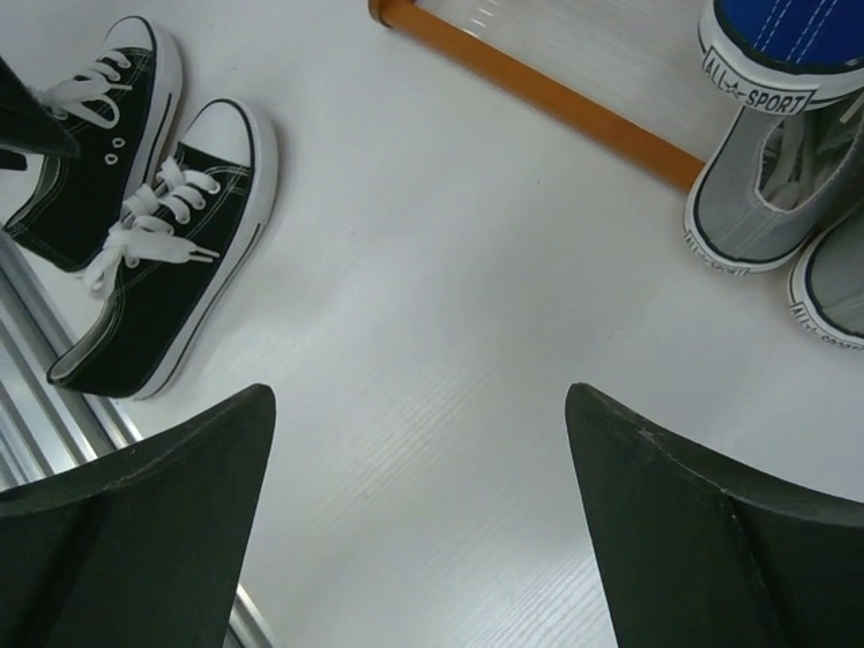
Q: How much left-right adjustment before the fingers are lined up with the grey shoe at column 778, row 181?
A: 175 millimeters right, roughly.
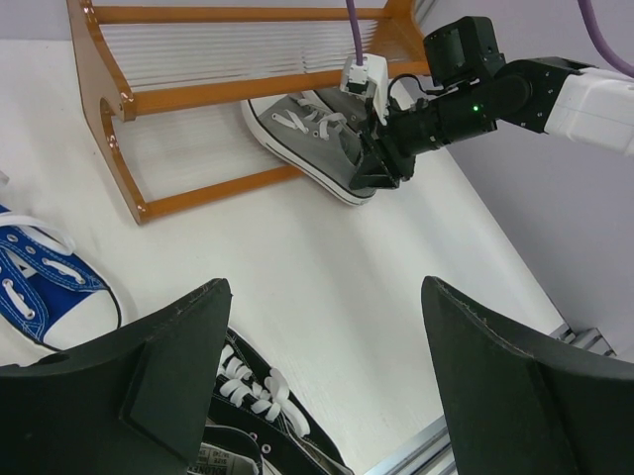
Q: How much left-right adjustment before the fingers are lined up with the black shoe at column 254, row 401?
A: 65 millimeters left, roughly.
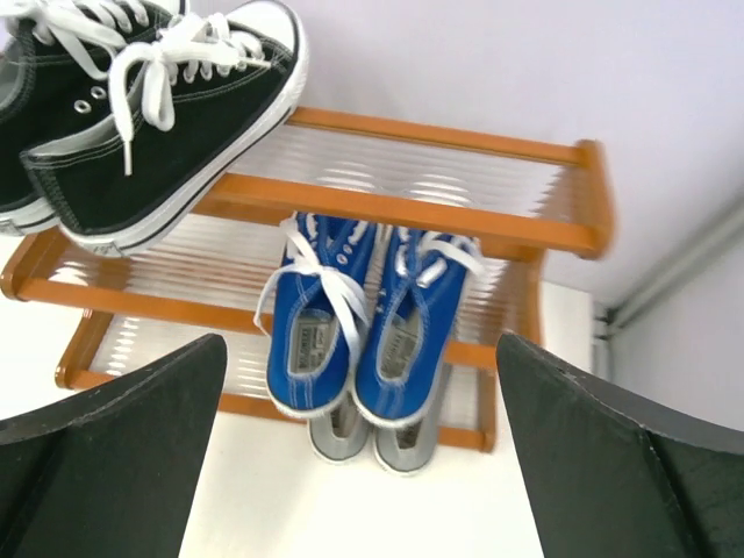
Q: How much left-right adjustment before the fingers are lined up with the black sneaker at column 63, row 45?
A: 189 millimeters left, roughly.
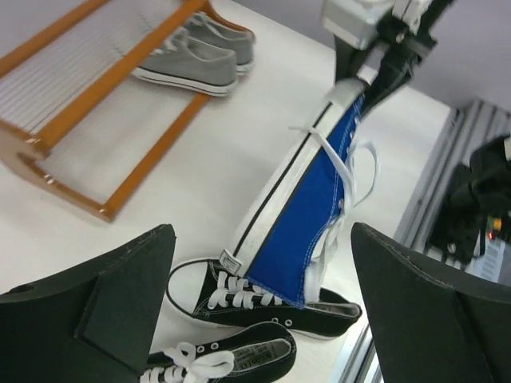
Q: How much left-right adjustment before the fingers are lined up with the blue shoe at column 283, row 247?
A: 17 millimeters right, roughly.
